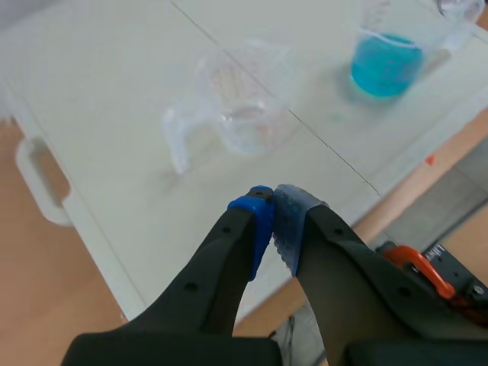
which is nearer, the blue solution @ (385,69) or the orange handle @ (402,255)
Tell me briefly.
The nearer one is the blue solution.
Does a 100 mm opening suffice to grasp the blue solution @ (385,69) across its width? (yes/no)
Yes
